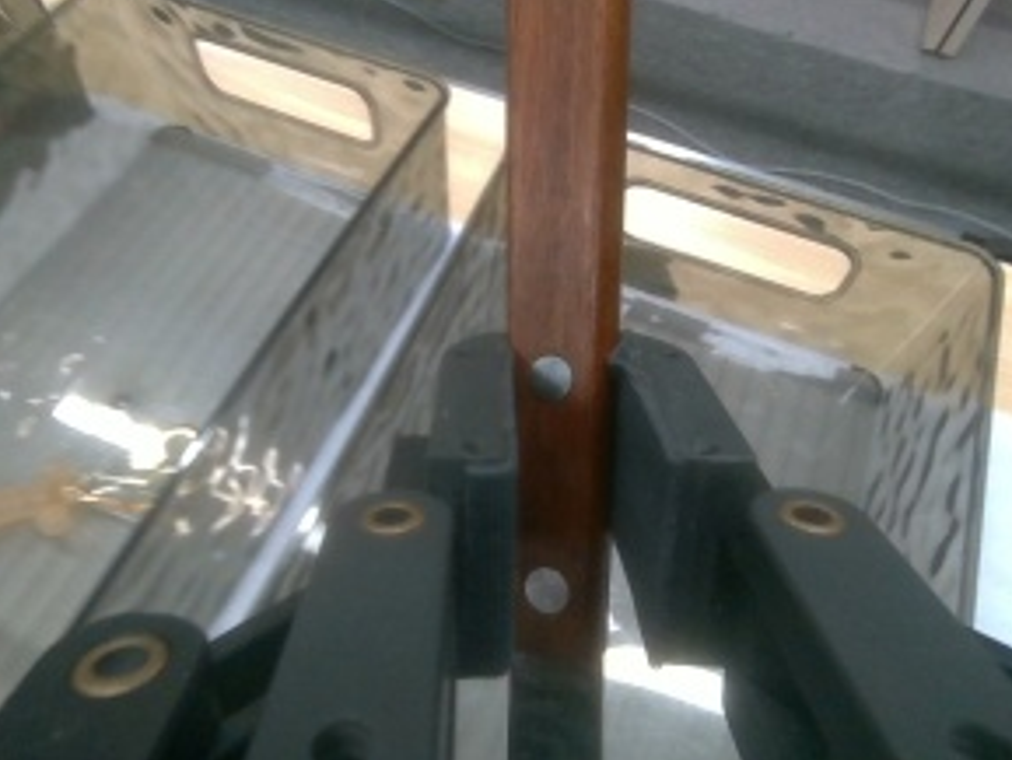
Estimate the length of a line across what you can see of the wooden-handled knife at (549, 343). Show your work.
Physical size ~ 1.2 cm
Endpoints: (509, 343), (614, 343)
Size in pixels = 614 - 509 = 105 px
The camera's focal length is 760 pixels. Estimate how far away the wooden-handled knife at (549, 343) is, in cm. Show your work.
Depth = focal length * physical size / size in pixels = 760 * 1.2 / 105 = 8.7 cm
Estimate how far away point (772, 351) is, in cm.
29.6
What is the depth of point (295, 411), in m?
0.241
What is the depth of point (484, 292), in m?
0.277
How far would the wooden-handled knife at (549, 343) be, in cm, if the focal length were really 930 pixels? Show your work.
Depth = focal length * physical size / size in pixels = 930 * 1.2 / 105 = 10.6 cm
